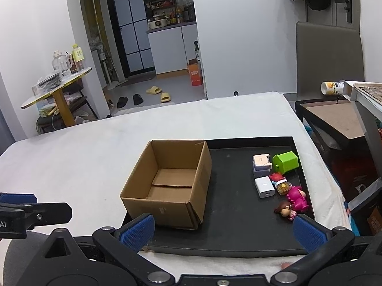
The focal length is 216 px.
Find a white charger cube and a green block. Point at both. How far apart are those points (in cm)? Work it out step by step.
White charger cube: pixel (264, 187), depth ≈ 49.4 cm
Green block: pixel (286, 161), depth ≈ 51.1 cm
Offset in the image plane ≈ 8.3 cm
Depth offset = 51.1 - 49.4 = 1.7 cm
Total distance = √(offset in the image plane² + depth offset²) = √(8.3² + 1.7²) = 8.5 cm
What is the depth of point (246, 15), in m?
1.447
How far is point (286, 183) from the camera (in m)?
0.494
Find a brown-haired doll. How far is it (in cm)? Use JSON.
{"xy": [285, 210], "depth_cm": 42.9}
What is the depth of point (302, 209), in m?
0.435
